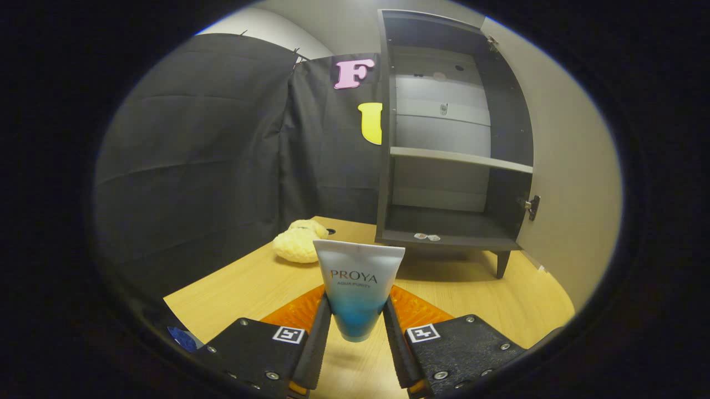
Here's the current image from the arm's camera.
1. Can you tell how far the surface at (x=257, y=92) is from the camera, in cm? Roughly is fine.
67 cm or so.
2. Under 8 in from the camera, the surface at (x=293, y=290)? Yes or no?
No.
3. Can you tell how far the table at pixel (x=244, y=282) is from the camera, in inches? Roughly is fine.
About 13 in from the camera.
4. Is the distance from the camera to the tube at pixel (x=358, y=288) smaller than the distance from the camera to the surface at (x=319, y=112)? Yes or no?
Yes.
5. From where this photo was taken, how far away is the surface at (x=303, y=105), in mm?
Its depth is about 850 mm.
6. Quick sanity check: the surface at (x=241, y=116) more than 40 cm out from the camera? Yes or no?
Yes.
